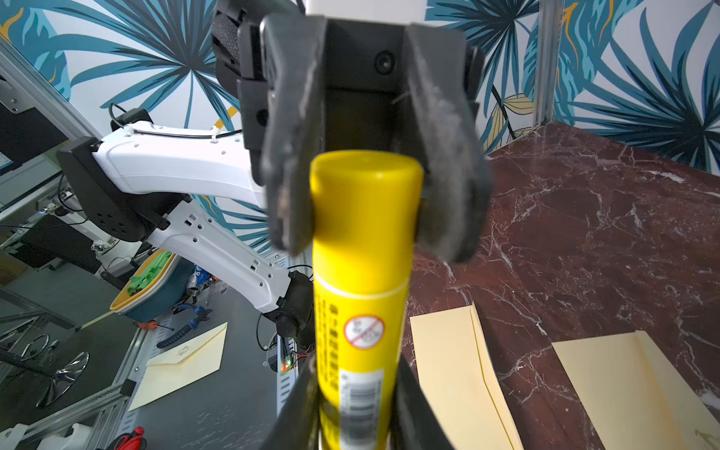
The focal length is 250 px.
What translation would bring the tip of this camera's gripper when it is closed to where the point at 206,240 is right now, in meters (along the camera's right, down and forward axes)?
(-0.201, -0.027, 0.248)

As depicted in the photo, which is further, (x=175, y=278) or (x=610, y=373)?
(x=175, y=278)

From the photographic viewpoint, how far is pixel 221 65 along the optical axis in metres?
0.175

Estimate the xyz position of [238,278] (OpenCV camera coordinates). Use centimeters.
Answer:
(-16.9, 7.7, 37.1)

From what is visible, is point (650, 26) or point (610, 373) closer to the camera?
point (610, 373)

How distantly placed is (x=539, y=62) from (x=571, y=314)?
0.598 m

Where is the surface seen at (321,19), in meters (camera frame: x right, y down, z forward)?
(-0.009, -0.054, 0.073)

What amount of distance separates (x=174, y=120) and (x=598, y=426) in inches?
32.52

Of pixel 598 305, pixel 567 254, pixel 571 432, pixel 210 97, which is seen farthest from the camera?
pixel 210 97

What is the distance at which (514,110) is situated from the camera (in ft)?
2.348

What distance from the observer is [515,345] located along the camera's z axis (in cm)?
37.9

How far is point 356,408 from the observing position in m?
0.067

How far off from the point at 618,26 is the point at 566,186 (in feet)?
0.975

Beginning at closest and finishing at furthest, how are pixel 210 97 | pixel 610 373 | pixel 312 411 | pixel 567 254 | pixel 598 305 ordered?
pixel 312 411 → pixel 610 373 → pixel 598 305 → pixel 567 254 → pixel 210 97

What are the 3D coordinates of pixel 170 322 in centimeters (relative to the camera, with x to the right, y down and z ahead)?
(-51.5, 26.4, 71.0)

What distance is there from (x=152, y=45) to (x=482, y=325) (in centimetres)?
74.5

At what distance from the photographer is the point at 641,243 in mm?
407

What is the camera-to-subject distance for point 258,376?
0.500m

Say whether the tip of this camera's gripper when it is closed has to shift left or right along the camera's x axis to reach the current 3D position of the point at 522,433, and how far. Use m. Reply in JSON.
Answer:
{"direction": "right", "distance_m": 0.209}

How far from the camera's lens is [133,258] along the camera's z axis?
1039 mm

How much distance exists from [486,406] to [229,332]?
54.6 centimetres

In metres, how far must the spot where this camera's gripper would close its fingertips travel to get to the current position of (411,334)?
0.392

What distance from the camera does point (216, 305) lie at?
0.689 m

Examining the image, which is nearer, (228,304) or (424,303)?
(424,303)

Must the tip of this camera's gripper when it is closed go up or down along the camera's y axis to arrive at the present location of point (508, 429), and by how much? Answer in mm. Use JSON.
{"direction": "down", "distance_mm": 197}

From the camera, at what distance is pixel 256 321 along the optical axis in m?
0.596

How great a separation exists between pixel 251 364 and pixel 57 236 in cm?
110.5
